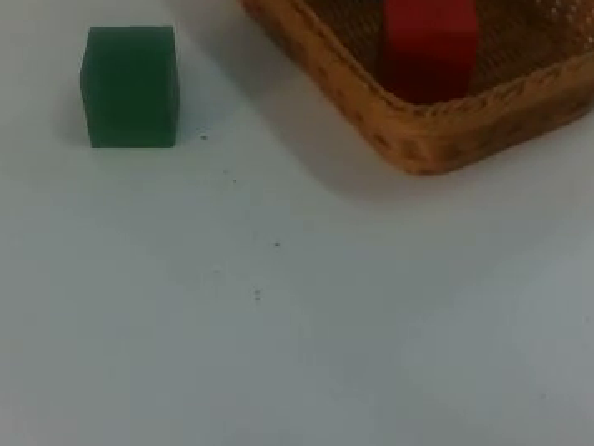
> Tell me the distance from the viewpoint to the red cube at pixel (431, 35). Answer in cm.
Estimated at 57.2cm.
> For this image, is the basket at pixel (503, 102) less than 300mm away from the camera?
no
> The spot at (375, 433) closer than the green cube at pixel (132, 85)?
yes
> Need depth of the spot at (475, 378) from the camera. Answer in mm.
The spot at (475, 378) sits about 484mm away.
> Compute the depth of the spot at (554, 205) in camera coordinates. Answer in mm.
Depth: 566mm.
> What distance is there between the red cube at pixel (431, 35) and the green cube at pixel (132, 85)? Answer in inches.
I'd say 6.5in.
